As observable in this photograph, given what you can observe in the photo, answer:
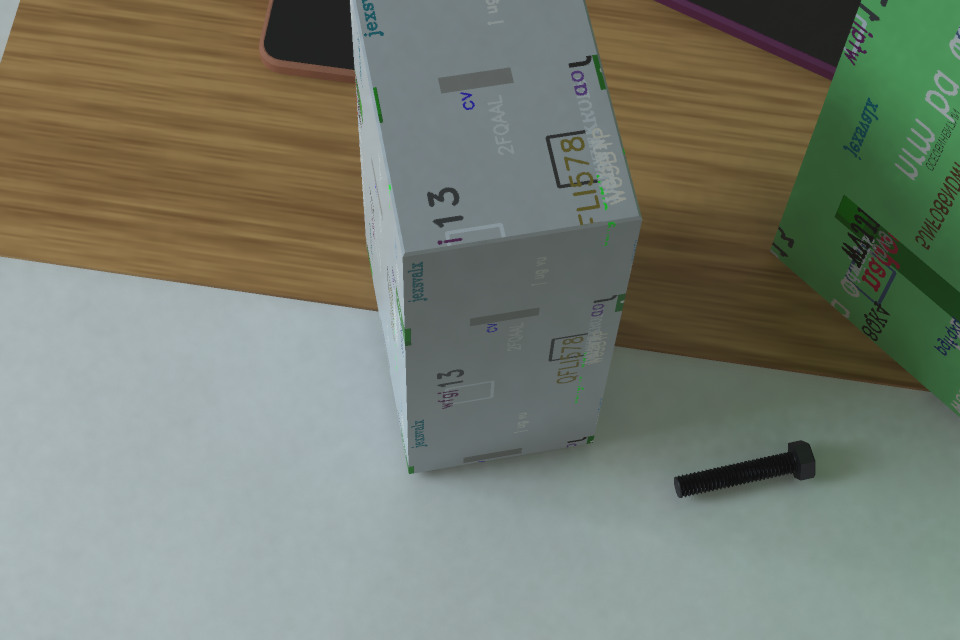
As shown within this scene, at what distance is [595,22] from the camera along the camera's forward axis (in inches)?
28.03

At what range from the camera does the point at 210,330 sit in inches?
25.70

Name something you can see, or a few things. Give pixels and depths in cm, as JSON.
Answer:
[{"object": "bolt", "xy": [750, 471], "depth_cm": 62.5}]

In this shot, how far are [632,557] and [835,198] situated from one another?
5.52 inches

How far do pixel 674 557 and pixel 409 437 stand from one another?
10.2cm

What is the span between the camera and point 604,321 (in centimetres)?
54.3

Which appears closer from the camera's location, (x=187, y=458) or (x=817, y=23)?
(x=187, y=458)

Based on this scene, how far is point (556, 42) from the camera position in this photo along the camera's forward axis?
1.674 feet

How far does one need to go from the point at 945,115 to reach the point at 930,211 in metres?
0.05

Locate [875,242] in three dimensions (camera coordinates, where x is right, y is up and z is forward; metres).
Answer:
(0.133, 0.026, 0.609)

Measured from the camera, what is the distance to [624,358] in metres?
0.65

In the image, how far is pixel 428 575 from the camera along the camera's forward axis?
0.61 m

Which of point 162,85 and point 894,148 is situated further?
point 162,85

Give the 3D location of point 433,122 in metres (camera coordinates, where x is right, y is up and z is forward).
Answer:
(-0.013, 0.054, 0.498)

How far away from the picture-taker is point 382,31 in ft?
1.67

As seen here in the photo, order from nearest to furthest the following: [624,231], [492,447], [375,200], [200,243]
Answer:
1. [624,231]
2. [375,200]
3. [492,447]
4. [200,243]

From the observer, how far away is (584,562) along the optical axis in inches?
24.35

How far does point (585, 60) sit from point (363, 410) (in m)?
0.18
